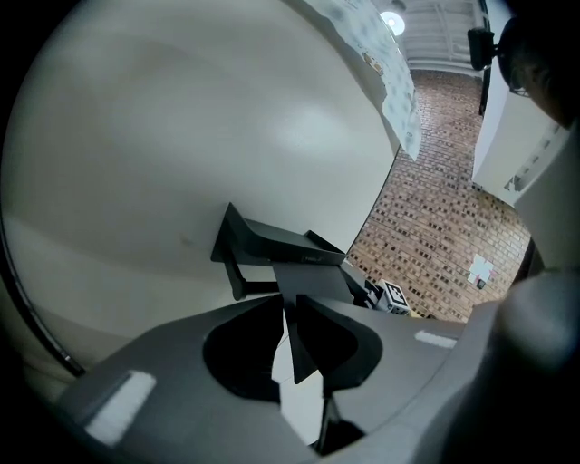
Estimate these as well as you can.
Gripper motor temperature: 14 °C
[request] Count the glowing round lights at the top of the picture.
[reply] There is one glowing round light.
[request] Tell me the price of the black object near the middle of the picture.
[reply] Can't tell from the photo
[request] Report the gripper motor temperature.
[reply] The gripper motor temperature is 14 °C.
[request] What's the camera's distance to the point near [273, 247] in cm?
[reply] Around 14.0 centimeters.
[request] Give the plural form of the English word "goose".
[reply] Geese
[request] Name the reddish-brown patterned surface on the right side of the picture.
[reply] A brick wall
